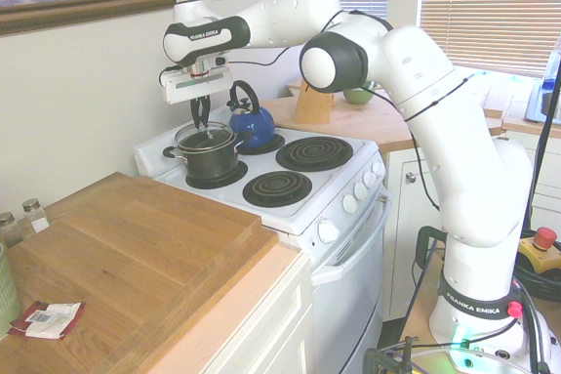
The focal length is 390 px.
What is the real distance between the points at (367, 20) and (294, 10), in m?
0.132
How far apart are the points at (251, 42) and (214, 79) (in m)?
0.327
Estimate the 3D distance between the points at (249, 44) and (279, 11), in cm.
9.6
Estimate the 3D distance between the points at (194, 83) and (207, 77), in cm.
3.9
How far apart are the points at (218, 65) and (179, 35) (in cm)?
21.5
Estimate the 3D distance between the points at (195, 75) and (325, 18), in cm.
45.8
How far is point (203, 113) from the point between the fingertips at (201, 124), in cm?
4.0
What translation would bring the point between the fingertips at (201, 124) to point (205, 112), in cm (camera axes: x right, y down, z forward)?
1.5, -3.3, -2.2
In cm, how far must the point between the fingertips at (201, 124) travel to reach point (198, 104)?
6.9
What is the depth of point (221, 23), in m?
0.775
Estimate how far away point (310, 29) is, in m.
0.705
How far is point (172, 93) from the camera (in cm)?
102.5
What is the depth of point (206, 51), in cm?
82.4
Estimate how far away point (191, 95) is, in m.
1.058
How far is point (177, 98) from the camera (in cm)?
103.8
